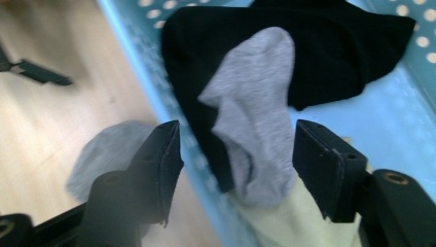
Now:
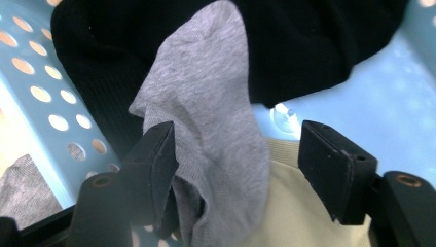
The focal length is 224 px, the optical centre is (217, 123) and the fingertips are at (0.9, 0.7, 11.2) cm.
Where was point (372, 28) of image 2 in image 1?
[381, 58]
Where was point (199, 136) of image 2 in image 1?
[251, 123]
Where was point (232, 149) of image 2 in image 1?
[272, 137]
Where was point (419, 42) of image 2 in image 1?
[415, 72]
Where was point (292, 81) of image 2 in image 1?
[319, 91]
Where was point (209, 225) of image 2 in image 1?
[254, 189]
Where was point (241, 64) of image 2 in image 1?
[287, 73]
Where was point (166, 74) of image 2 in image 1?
[231, 75]
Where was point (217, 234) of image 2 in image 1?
[259, 197]
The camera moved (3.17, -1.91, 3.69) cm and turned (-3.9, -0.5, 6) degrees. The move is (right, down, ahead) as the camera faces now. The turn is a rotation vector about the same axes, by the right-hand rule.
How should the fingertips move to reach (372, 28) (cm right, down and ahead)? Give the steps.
Same point in image 1: (381, 58)
Lens distortion: small
Corrected for the turn = (381, 58) rotated by (3.9, 0.5, -6) degrees = (379, 23)
Shift in x = 379 − 372 = 7 px, too small to triangulate
Depth ≈ 13.7 cm
Right of the camera = (x − centre x) × depth / focal length = (372 − 217) × 13.7 / 224 = 9.5 cm
Down from the camera = (y − centre y) × depth / focal length = (28 − 123) × 13.7 / 224 = -5.8 cm
Offset = (right, down, depth) − fingertips = (9.5, -5.8, 13.7) − (0.9, 0.7, 11.2) = (8.6, -6.5, 2.5) cm
Between the fingers? no
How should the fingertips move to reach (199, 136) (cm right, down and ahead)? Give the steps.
Same point in image 1: (251, 123)
Lens distortion: small
Corrected for the turn = (251, 123) rotated by (3.9, 0.5, -6) degrees = (252, 104)
Shift in x = 252 − 199 = 53 px
Pixels from centre = 252 − 217 = 35 px
Depth = (focal length × move right − pixels from centre × move ahead) / shift = (224 × 3.17 − 35 × 3.69) / 53 = (710.08 − 129.15) / 53 = 580.93 / 53 = 11.0 cm
Right of the camera = (x − centre x) × depth / focal length = (199 − 217) × 11.0 / 224 = -0.9 cm
Down from the camera = (y − centre y) × depth / focal length = (136 − 123) × 11.0 / 224 = 0.6 cm
Offset = (right, down, depth) − fingertips = (-0.9, 0.6, 11.0) − (0.9, 0.7, 11.2) = (-1.8, -0.1, -0.2) cm
Between the fingers? yes
